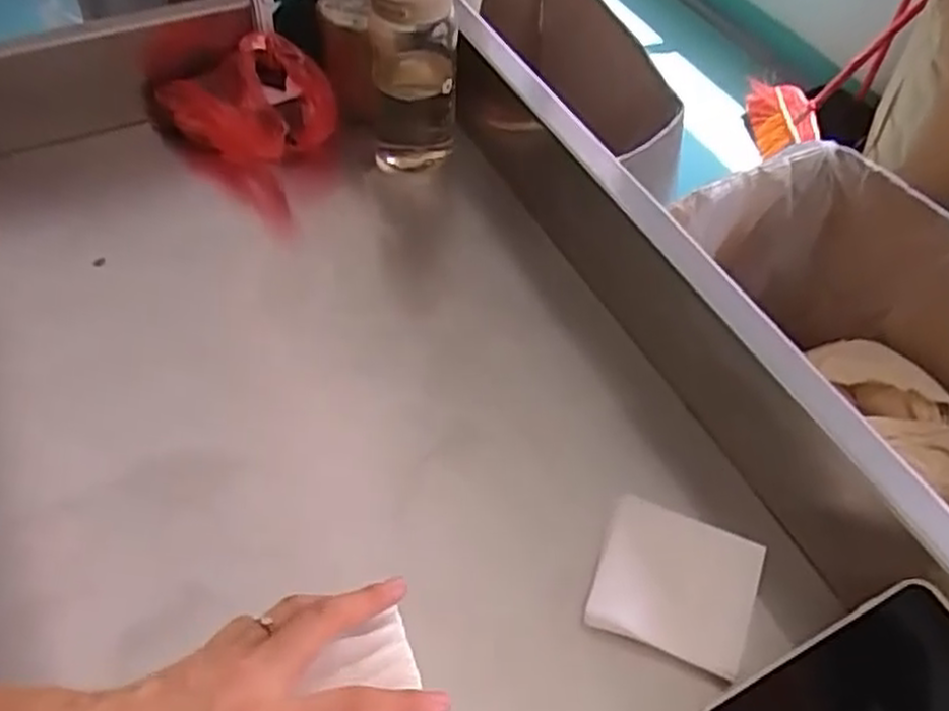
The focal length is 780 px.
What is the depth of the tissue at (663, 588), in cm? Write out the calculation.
Edges: (599, 556), (751, 615)
Physical span ≈ 10.4 cm
Span in pixels = sqrt((751 - 599)^2 + (615 - 556)^2) = 163 px
Distance = focal length * physical span / span in pixels = 780 * 10.4 / 163 = 49.8 cm
